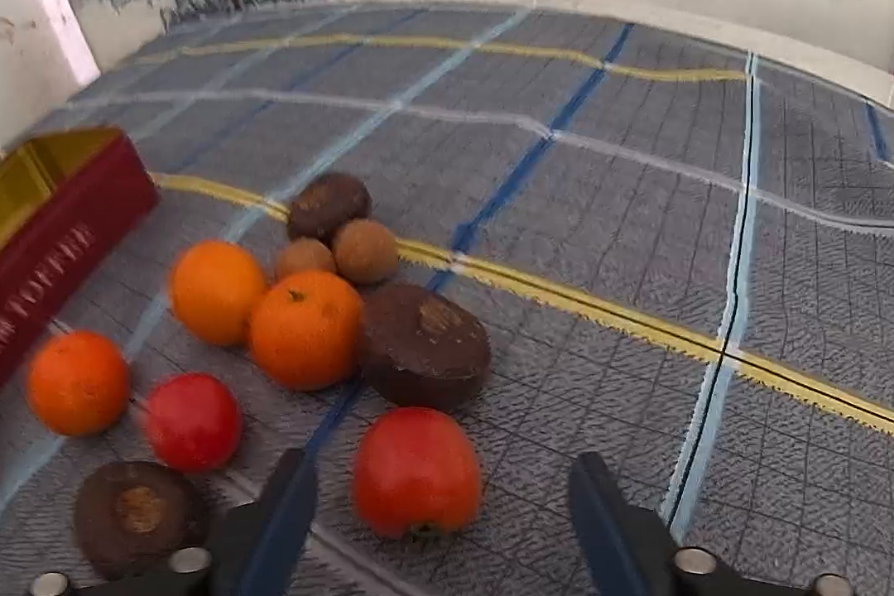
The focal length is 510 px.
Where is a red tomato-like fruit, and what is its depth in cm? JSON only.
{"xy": [417, 465], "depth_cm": 11.4}
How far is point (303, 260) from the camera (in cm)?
17.4
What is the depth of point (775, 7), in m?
0.413
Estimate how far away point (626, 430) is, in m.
0.140
